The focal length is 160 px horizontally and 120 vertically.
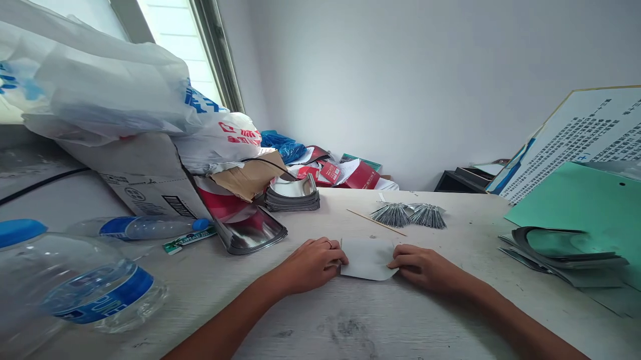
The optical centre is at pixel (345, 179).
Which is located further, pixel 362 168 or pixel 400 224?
pixel 362 168

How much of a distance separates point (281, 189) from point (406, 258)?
0.353 meters

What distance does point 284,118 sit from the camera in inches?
41.65

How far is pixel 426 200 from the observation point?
0.592m

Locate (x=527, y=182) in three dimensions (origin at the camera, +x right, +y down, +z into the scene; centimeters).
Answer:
(67.1, 1.6, 58.3)

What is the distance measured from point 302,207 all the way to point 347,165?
741 millimetres

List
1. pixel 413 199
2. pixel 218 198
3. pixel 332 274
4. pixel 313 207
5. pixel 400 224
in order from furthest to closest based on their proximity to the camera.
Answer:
pixel 413 199
pixel 313 207
pixel 400 224
pixel 218 198
pixel 332 274

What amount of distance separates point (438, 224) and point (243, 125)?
674 mm

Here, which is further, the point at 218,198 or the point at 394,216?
the point at 394,216

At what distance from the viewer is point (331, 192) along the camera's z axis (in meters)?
0.619

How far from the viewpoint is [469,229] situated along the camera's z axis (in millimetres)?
448

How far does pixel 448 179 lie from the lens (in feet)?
4.145

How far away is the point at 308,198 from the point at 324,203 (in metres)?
0.096

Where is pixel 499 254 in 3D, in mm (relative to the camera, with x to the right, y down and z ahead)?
(362, 235, 371)

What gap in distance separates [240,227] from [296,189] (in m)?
0.175

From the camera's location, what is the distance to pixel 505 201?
62.7cm

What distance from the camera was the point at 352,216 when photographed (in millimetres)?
466

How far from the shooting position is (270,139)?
0.925 meters

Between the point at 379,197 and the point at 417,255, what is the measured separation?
1.048 ft

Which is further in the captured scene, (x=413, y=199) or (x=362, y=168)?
(x=362, y=168)

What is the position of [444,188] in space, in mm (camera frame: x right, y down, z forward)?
(842, 111, 1344)

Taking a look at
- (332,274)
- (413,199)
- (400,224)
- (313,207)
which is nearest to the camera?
(332,274)

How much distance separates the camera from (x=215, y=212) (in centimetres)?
37.2
